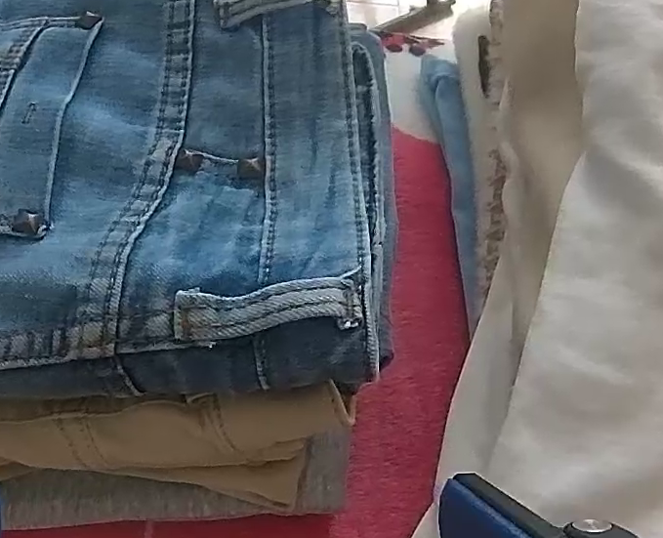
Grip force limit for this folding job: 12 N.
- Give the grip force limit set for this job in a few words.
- 12 N
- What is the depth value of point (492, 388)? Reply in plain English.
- Maybe 24.9 centimetres.
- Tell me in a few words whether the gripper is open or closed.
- Can't tell, too little visible
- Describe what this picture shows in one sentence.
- A stack of folded clothes with blue denim on top sits on a red surface beside some white fabric, with a blue and black device part at the lower right edge.
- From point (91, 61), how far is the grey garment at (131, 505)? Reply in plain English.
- About 16.6 centimetres, straight-line.
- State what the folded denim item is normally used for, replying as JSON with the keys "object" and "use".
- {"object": "folded denim item", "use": "worn as clothing"}
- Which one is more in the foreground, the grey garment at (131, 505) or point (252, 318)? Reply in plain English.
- It's point (252, 318).
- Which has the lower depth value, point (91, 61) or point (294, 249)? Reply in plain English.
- Point (294, 249), I think.
